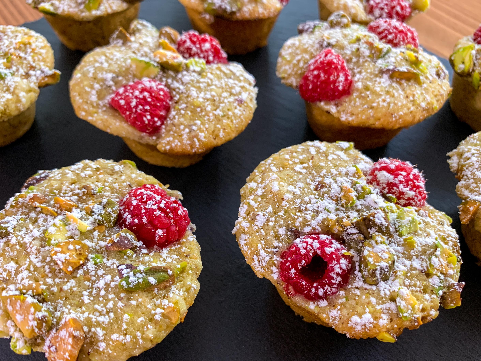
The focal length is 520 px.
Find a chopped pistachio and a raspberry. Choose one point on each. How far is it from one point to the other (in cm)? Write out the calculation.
Chopped pistachio: at (147, 279), depth ~ 14.3 cm
Raspberry: at (153, 216), depth ~ 14.9 cm
Gap in the image plane ~ 1.7 cm
Depth gap = 14.9 - 14.3 = 0.6 cm
Total distance = sqrt(gap in the image plane**2 + depth gap**2) = sqrt(1.7**2 + 0.6**2) = 1.8 cm
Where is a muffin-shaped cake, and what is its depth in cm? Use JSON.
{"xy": [348, 239], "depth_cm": 15.0}
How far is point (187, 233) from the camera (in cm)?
16.1
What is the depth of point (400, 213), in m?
0.15
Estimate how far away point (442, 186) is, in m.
0.20
